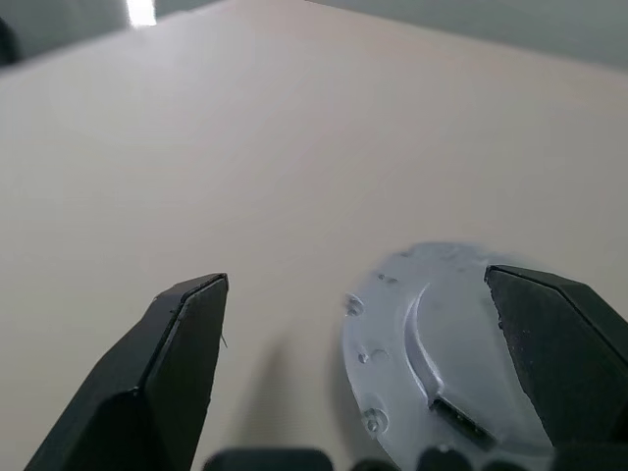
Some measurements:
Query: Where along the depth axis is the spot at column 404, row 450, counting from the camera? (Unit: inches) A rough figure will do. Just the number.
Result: 4
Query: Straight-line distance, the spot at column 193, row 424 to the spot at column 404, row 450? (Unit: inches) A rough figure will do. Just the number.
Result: 2
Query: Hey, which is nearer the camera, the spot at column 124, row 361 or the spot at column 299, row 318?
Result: spot at column 124, row 361
